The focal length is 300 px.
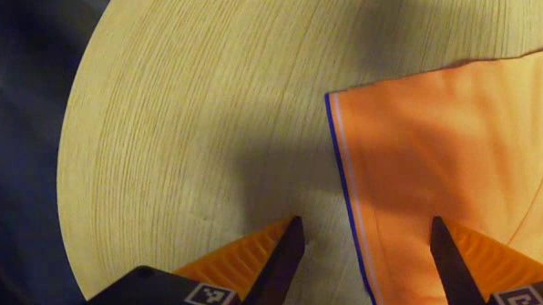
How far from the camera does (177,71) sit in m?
0.17

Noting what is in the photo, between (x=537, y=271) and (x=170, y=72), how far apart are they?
22.0 cm

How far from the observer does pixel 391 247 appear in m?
0.14

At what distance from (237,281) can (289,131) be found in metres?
0.09

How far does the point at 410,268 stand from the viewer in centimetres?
13.9

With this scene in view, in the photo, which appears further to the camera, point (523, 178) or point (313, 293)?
point (313, 293)

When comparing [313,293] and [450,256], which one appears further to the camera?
[313,293]

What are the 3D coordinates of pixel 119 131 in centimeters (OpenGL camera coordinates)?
(-11.0, 1.0, -18.8)

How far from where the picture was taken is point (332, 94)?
145 mm

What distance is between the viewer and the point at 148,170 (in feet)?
0.59

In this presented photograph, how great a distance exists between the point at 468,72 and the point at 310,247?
5.55 inches

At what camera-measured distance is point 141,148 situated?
0.18 m

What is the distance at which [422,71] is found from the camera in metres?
0.13

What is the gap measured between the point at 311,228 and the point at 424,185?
6.6 cm

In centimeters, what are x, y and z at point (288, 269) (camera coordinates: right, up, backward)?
(0.4, -6.3, -13.0)

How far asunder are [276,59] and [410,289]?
16.8 centimetres

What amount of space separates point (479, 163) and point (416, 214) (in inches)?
1.82

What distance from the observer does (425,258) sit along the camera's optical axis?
0.448ft

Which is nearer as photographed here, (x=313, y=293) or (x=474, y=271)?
(x=474, y=271)

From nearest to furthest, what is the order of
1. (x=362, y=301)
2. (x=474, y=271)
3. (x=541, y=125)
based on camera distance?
1. (x=474, y=271)
2. (x=541, y=125)
3. (x=362, y=301)

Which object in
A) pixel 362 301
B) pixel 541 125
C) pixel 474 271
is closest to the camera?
pixel 474 271

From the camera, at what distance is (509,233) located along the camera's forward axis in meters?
0.12

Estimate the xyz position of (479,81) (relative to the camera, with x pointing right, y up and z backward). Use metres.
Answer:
(0.110, 0.041, -0.122)
